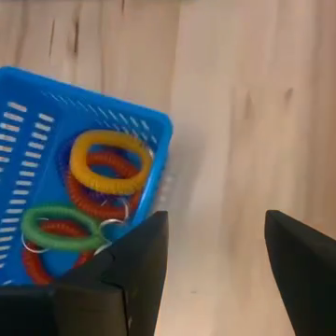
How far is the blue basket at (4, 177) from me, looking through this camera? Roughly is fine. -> 8 in
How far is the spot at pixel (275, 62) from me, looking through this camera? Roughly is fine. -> 8 in
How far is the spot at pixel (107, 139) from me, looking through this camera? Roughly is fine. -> 8 in
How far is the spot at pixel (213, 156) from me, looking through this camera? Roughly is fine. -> 8 in
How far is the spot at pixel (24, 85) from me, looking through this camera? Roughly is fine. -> 7 in
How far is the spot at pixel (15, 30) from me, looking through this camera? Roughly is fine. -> 10 in
